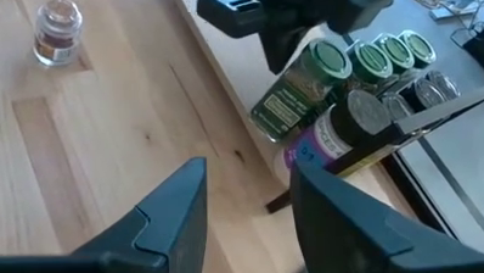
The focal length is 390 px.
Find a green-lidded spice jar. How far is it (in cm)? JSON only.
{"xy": [321, 67], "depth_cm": 33.0}
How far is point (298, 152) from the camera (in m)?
0.356
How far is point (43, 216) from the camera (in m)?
0.316
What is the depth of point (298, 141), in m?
0.355
